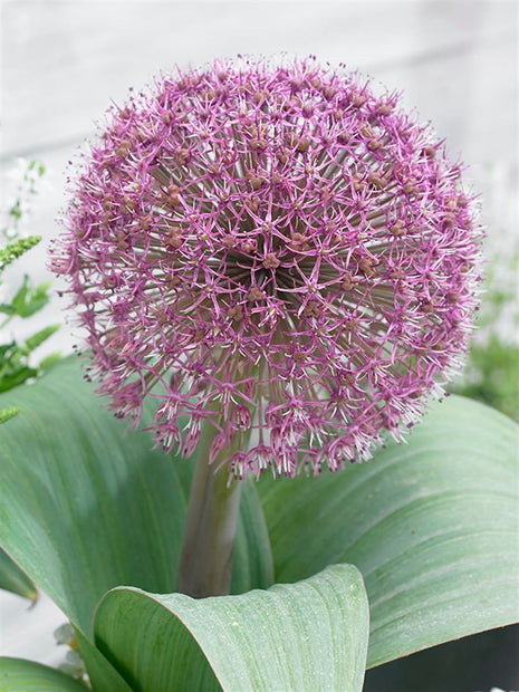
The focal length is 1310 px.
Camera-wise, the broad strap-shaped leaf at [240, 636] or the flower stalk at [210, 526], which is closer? the broad strap-shaped leaf
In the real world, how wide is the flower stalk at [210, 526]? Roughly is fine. 0.02 meters
